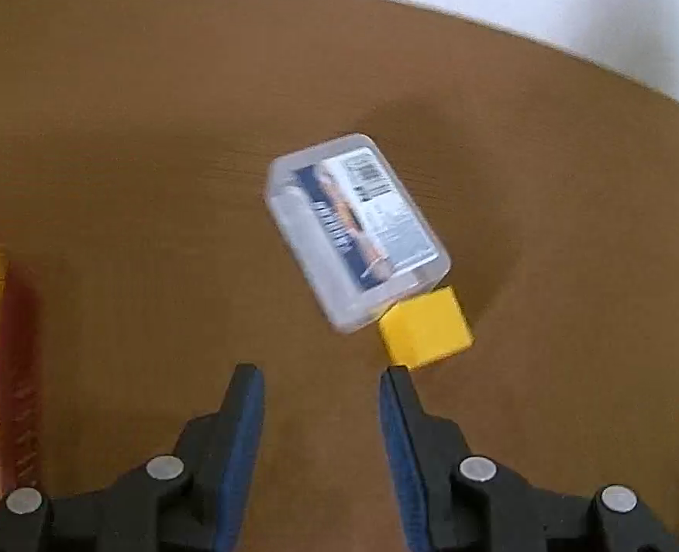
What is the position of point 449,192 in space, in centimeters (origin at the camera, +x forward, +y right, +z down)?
(30.2, 7.2, -5.4)

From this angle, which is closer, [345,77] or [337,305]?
[337,305]

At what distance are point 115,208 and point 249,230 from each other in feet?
0.257

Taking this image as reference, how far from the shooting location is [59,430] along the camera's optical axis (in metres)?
0.196

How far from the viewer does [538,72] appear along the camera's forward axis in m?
0.365

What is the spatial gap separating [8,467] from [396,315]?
203 millimetres

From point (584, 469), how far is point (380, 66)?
30.6 cm

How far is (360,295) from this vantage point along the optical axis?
21.7 centimetres

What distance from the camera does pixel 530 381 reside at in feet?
0.831

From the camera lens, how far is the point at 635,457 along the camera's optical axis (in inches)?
8.97

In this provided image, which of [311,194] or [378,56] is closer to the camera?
[311,194]

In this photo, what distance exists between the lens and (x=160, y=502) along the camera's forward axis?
0.072 meters

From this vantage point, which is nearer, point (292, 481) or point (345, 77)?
point (292, 481)

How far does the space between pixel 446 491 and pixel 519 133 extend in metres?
0.314

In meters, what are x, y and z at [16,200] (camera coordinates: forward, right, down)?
(0.230, -0.190, -0.042)

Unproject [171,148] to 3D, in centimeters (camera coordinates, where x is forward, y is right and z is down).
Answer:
(26.6, -10.1, -7.6)

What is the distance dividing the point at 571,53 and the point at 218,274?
36.8cm

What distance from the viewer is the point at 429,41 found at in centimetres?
35.5

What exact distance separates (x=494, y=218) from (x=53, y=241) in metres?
0.269

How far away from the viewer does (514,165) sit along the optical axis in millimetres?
318

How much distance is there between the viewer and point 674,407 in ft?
0.783
